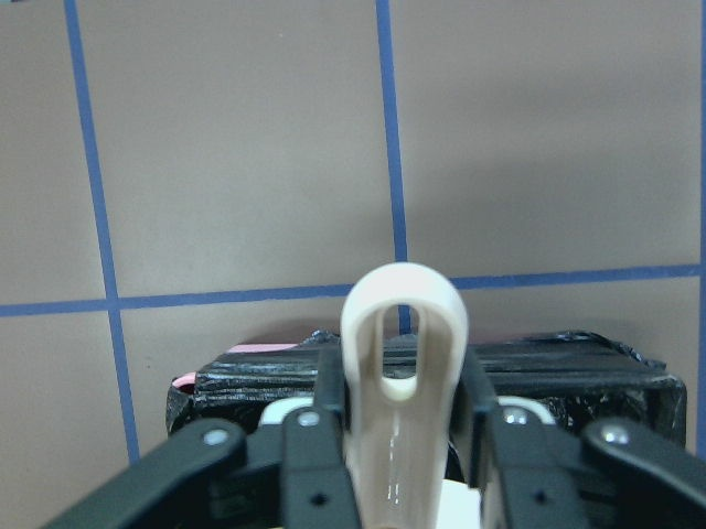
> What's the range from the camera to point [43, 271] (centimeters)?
About 40.2 cm
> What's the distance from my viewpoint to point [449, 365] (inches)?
About 5.2 in
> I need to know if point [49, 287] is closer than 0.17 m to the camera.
No
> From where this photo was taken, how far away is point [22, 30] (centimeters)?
About 38.7 cm
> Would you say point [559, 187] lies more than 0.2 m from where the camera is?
Yes
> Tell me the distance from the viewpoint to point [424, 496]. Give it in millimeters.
About 158 mm
